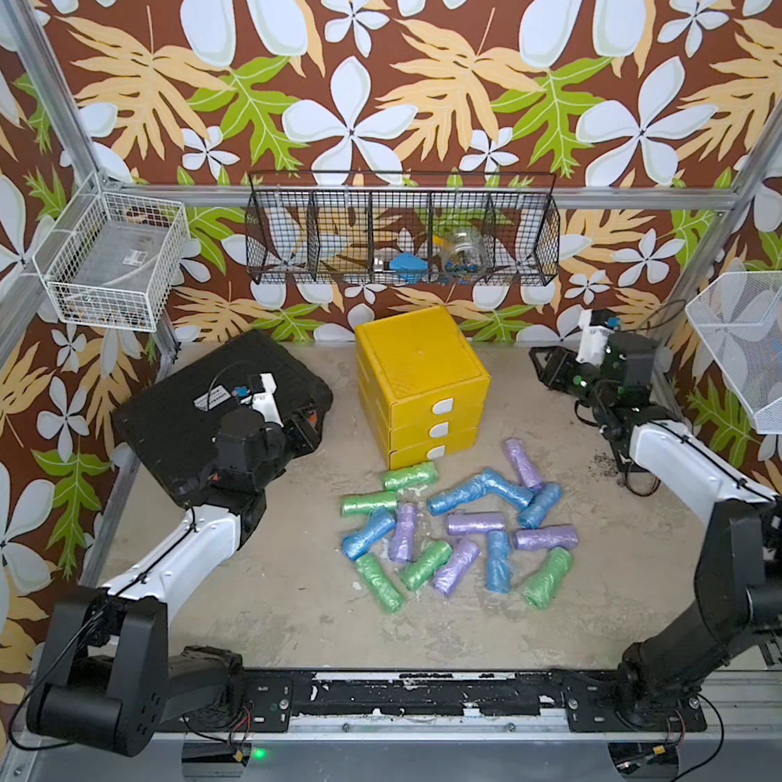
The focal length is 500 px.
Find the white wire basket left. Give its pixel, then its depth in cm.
(114, 259), 87.4 cm
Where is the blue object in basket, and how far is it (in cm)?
(409, 267), 96.2 cm
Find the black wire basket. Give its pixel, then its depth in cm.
(342, 229), 99.4 cm
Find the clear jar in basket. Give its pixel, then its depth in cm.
(464, 255), 99.6 cm
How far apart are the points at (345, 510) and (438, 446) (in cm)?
21.6
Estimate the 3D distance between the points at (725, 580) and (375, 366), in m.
0.582
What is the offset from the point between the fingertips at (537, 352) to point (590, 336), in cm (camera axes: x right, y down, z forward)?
5.8, -1.9, -9.1
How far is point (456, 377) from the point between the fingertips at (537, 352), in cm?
15.8
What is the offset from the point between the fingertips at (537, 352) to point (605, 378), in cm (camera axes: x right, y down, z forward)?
4.7, 5.3, -17.4
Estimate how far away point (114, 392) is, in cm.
103.4
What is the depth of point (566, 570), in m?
0.871
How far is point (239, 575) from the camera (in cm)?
89.0
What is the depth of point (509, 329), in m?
1.241
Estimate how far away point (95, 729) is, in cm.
40.8
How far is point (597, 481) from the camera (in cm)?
100.7
